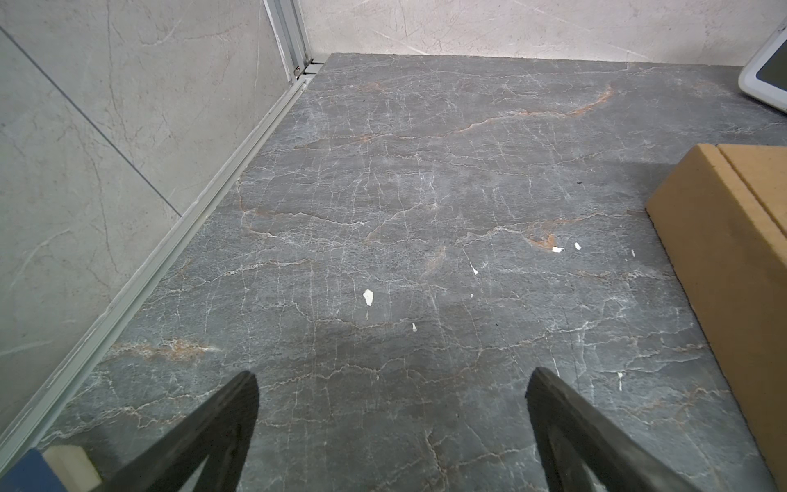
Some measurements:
**Question:** whats the distance gripper tips -> the cardboard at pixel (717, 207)
**Answer:** That's about 19.6 cm.

